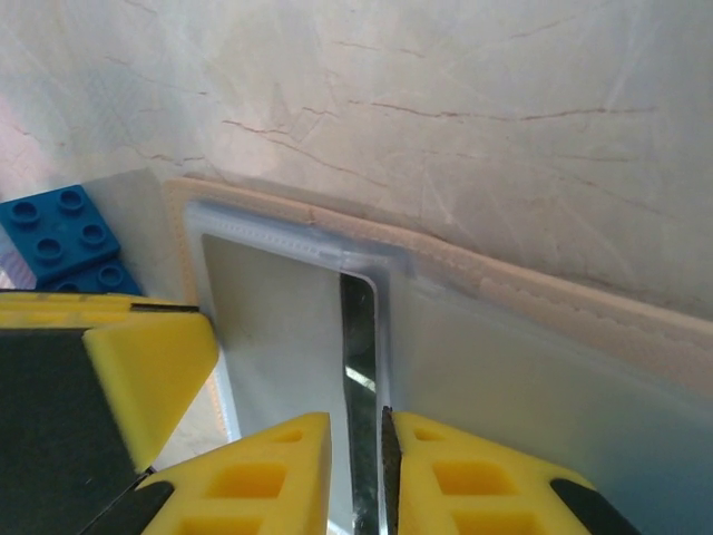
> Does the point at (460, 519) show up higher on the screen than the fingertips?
No.
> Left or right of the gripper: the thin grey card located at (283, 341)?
Left.
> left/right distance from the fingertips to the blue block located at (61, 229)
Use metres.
From here, 0.113 m to the left.
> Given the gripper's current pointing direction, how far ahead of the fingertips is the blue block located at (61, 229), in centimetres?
Estimated 8.8 cm.
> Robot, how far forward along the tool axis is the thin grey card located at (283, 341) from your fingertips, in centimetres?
2.2 cm or so.
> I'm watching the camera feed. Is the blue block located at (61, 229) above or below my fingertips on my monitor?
The blue block located at (61, 229) appears above the fingertips in the image.
